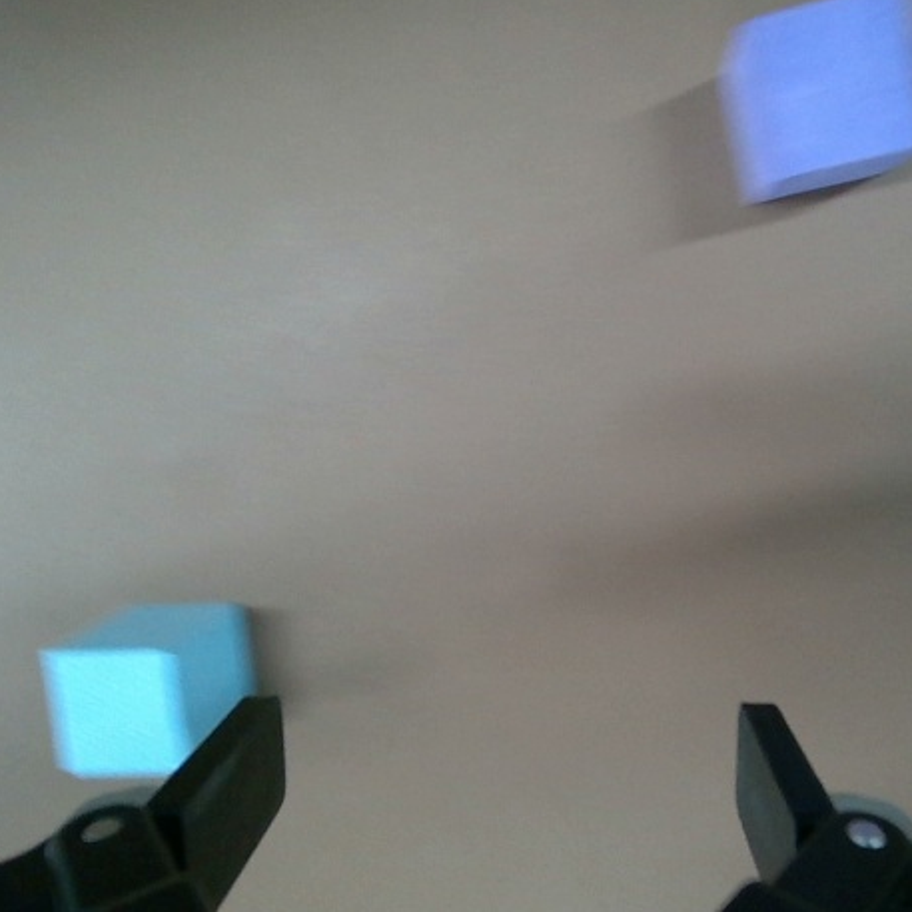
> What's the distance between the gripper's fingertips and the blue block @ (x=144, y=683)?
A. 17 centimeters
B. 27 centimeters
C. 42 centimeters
B
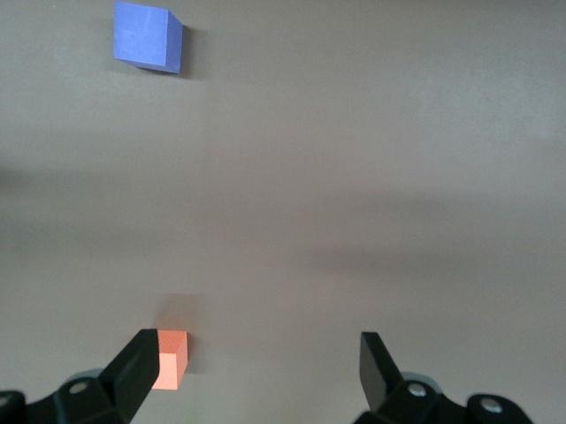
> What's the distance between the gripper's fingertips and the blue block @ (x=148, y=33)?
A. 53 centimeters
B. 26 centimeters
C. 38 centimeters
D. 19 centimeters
C
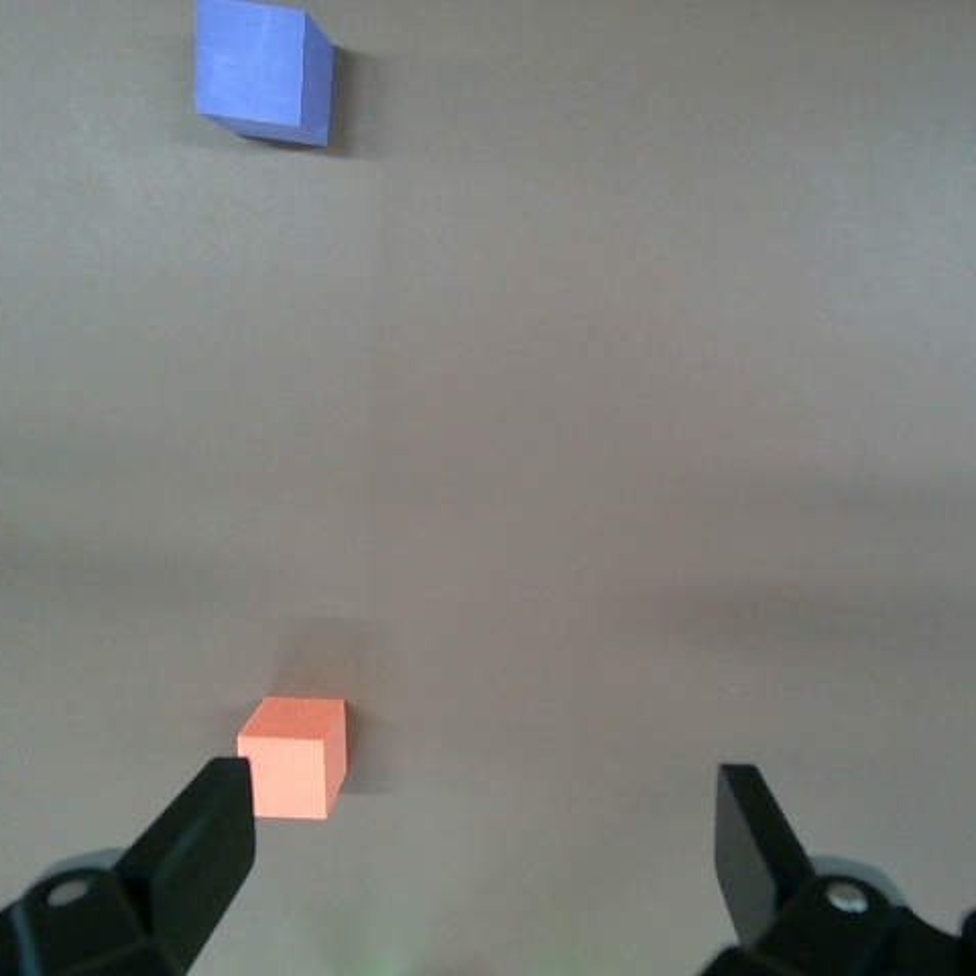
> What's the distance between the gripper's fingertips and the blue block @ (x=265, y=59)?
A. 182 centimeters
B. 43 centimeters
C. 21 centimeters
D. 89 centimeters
B
